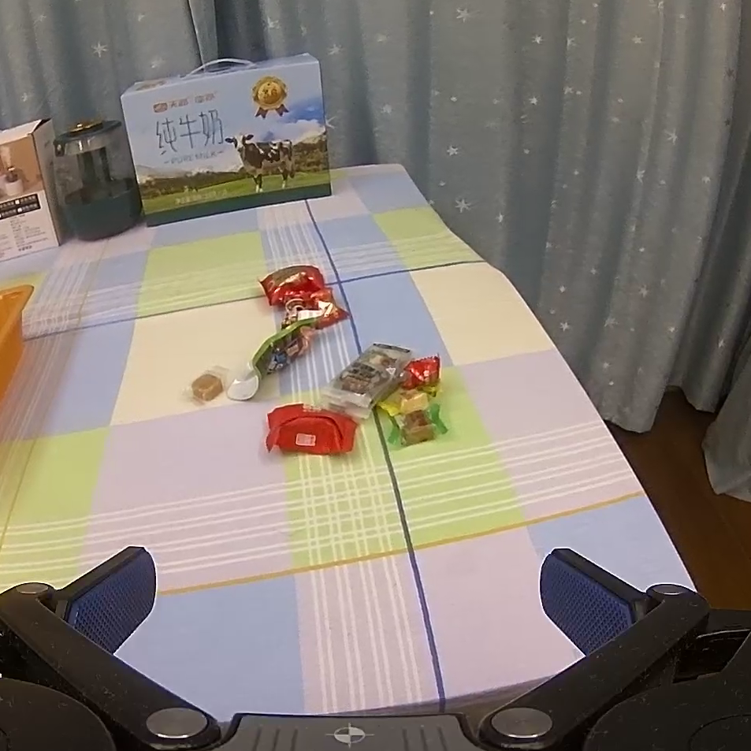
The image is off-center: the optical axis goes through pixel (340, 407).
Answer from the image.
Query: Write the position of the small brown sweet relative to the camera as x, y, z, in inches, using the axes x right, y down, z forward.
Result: (-4.6, -0.9, 19.0)
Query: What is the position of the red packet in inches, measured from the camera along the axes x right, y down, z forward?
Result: (-1.1, 0.5, 16.5)
